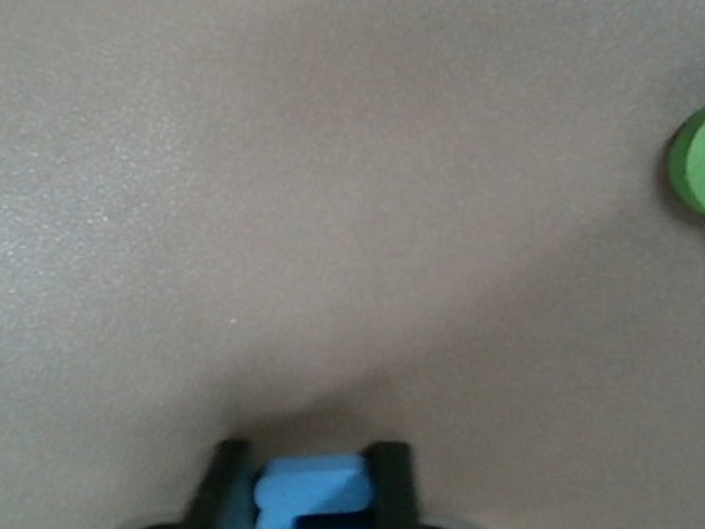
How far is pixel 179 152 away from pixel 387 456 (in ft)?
0.243

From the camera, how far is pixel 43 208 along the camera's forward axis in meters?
0.149

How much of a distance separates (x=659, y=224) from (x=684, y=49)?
0.113 feet

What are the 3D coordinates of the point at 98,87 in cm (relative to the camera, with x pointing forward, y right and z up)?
(14.4, -5.0, 3.5)

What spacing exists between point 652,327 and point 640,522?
43 millimetres

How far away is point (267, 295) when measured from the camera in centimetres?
15.2

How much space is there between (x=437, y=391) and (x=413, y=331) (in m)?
0.014

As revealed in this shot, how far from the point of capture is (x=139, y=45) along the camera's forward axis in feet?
0.469

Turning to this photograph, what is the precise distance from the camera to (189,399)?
6.15 inches

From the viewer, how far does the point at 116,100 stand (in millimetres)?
145

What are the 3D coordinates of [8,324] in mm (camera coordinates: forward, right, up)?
(154, -71, -12)

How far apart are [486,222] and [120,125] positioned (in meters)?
0.075

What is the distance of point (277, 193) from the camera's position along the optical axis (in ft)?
0.485

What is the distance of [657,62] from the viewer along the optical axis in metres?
0.142

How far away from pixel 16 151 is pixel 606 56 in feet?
0.385

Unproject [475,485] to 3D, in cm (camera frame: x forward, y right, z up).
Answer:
(15.9, 2.6, -4.6)

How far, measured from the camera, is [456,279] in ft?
0.494

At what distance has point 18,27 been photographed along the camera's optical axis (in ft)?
0.468
